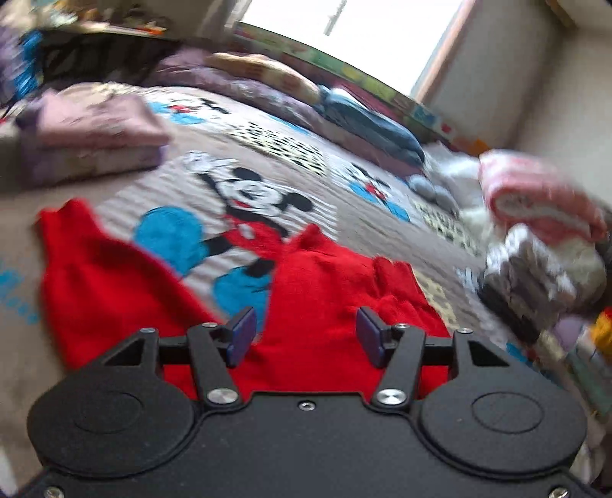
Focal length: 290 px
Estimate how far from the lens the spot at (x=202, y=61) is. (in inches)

44.7 in.

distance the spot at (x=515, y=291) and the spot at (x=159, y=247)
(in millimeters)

633 mm.

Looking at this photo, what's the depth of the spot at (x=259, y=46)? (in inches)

51.7 in.

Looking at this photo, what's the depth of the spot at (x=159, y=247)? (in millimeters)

248 mm.

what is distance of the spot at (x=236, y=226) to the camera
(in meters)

0.335 m.

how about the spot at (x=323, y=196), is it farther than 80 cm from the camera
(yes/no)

No.

